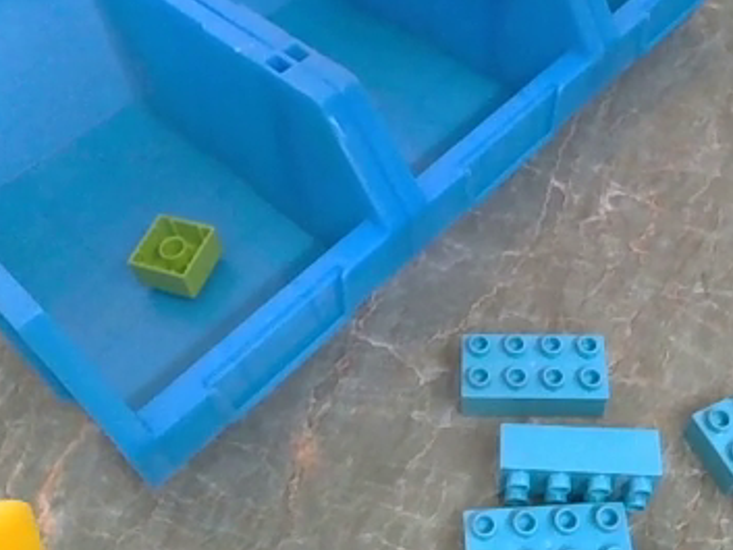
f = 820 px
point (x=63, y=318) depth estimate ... 0.419 metres
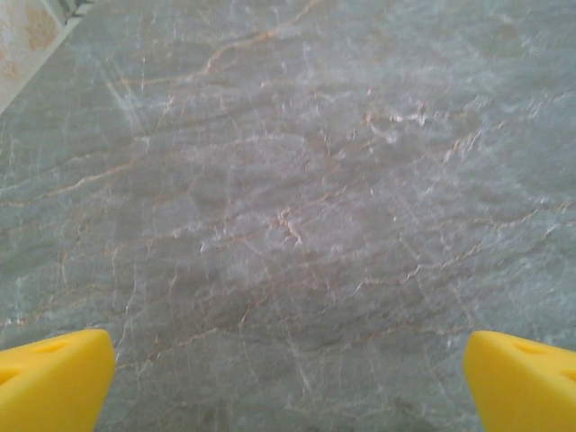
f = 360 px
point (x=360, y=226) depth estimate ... 0.179 metres
